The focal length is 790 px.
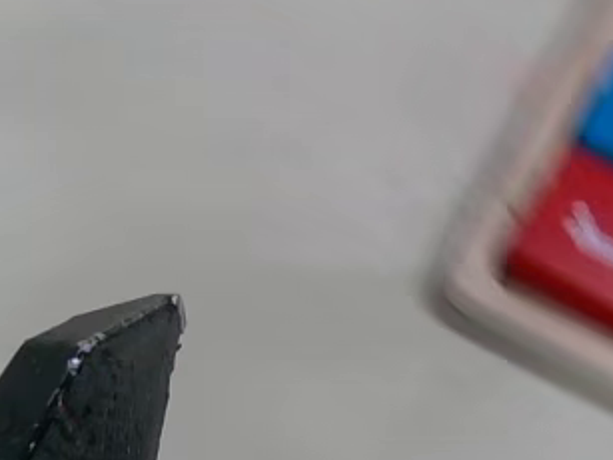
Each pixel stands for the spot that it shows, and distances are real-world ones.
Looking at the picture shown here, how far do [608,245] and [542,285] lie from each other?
0.052 feet

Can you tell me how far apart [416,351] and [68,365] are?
0.248 feet

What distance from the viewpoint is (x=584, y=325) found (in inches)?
5.51

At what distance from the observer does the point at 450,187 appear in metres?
0.15

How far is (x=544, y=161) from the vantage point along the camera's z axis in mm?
159

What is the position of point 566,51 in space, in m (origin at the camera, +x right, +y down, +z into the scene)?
(0.059, -0.041, 0.176)

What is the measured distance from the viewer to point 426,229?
149 mm

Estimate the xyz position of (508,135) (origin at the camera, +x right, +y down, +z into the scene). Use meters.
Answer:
(0.042, -0.020, 0.162)

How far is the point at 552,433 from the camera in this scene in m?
0.13

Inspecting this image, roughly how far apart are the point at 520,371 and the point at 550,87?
0.07 metres

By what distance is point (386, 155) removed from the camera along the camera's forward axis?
0.519ft

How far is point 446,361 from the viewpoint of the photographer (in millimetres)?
136

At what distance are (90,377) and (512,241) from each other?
0.09 m

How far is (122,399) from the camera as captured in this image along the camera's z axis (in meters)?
0.08

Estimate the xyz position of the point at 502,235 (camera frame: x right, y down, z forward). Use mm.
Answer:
(37, 1, 149)

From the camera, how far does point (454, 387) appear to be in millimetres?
133
